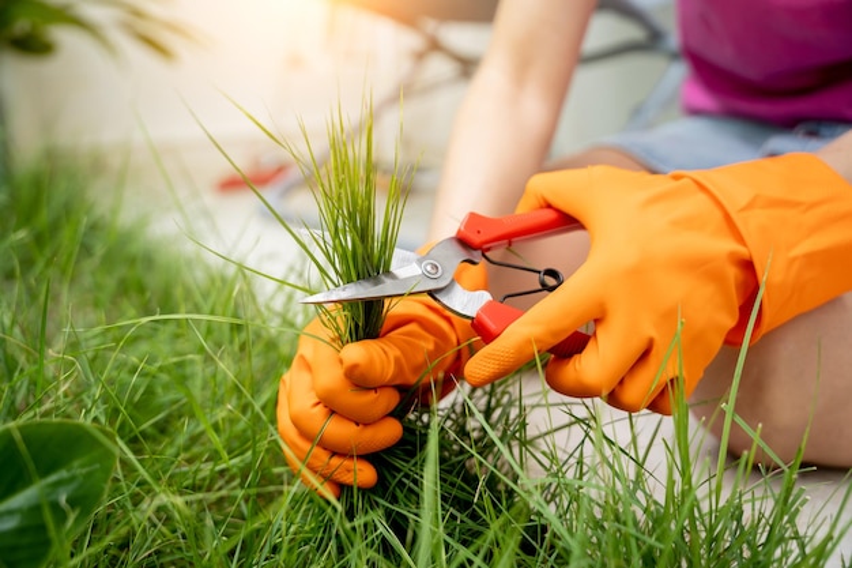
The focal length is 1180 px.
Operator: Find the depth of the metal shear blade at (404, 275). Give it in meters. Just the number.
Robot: 0.637
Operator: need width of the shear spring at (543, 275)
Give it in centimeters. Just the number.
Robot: 1.7
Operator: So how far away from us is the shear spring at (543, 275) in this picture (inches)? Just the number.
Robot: 26.4
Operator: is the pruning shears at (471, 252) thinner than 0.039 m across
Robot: No.
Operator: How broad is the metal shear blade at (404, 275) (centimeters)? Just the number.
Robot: 2.4
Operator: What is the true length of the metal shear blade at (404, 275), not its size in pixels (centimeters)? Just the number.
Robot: 9.9
